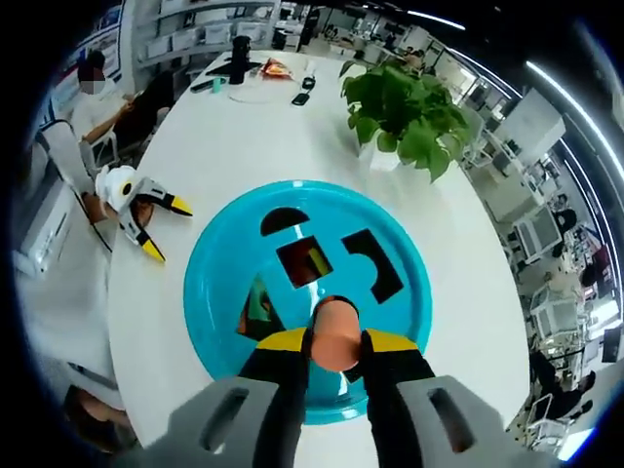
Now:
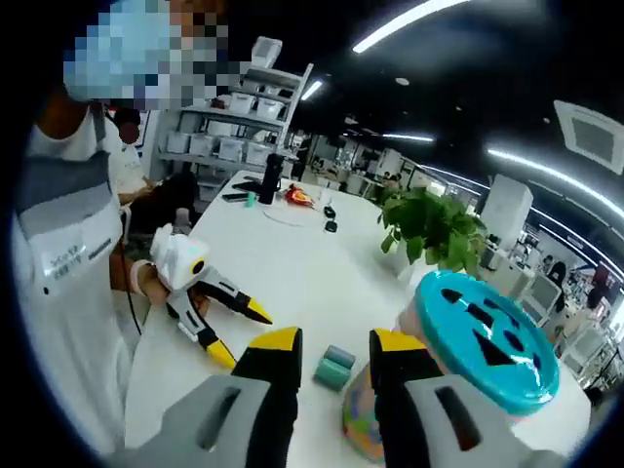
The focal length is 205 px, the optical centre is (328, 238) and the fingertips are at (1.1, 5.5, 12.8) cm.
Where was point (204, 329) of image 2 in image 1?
[139, 233]
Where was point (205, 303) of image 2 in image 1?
[149, 209]
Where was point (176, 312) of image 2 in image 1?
[123, 226]
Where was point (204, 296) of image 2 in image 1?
[149, 203]
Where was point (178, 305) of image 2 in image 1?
[124, 220]
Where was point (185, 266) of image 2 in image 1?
[116, 193]
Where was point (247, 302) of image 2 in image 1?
[171, 201]
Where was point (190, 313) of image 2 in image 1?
[131, 223]
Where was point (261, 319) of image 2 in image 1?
[184, 212]
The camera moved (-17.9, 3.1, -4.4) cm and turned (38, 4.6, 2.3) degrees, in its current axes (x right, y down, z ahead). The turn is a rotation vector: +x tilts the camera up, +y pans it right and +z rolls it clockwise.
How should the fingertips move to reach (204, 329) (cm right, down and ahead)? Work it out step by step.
Match in image 1: (139, 233)
Lens distortion: too large to triangulate
Depth: about 20.9 cm
Right of the camera: about -16.0 cm
Down from the camera: about 11.7 cm
From the fingertips = (right, down, depth) - fingertips = (-16.0, 11.7, 20.9) - (1.1, 5.5, 12.8) = (-17.1, 6.2, 8.1) cm
If I closed now, would that point be between the fingertips? no
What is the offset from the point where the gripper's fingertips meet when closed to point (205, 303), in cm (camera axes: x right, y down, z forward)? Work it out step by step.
Match in image 1: (149, 209)
Lens distortion: too large to triangulate
Depth: about 27.1 cm
Right of the camera: about -19.6 cm
Down from the camera: about 10.4 cm
From the fingertips = (right, down, depth) - fingertips = (-19.6, 10.4, 27.1) - (1.1, 5.5, 12.8) = (-20.7, 4.9, 14.3) cm
If I closed now, would that point be between the fingertips? no
